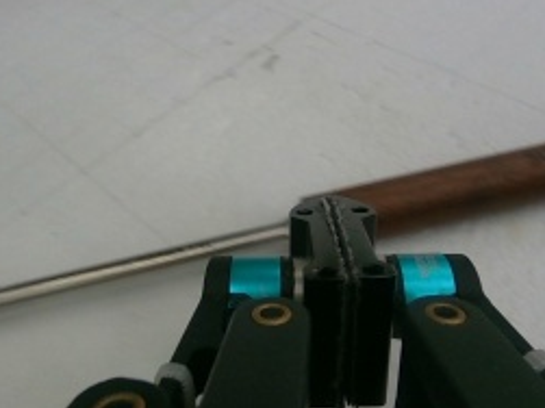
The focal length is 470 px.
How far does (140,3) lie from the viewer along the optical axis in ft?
0.799

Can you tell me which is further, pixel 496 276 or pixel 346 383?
pixel 496 276

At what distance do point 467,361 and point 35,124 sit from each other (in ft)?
0.609

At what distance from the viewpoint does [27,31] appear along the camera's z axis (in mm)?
236

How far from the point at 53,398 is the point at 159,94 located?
0.121 metres

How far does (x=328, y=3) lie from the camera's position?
22.8 centimetres

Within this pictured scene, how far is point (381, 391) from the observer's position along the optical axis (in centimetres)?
7.6

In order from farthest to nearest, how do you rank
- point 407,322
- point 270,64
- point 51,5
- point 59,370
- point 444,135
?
point 51,5 → point 270,64 → point 444,135 → point 59,370 → point 407,322

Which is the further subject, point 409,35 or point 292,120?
point 409,35

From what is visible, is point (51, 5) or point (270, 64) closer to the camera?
point (270, 64)

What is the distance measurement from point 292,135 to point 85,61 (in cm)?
10.8

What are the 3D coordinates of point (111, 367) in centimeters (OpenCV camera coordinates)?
(-4.4, 4.5, 12.7)

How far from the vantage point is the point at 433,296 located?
0.072m

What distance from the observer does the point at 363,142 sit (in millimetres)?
168

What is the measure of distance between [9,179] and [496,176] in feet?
0.546

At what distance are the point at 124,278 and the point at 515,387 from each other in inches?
4.61

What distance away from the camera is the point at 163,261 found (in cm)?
14.4

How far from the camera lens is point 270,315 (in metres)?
0.071

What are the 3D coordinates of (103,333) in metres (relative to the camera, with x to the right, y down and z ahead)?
(-0.048, 0.037, 0.134)

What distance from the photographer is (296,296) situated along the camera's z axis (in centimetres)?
8.1

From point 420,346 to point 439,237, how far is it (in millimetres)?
83

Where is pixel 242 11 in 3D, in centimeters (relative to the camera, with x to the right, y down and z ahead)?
(-1.4, -9.2, 23.0)

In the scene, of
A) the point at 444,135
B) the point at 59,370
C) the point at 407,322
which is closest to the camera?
the point at 407,322
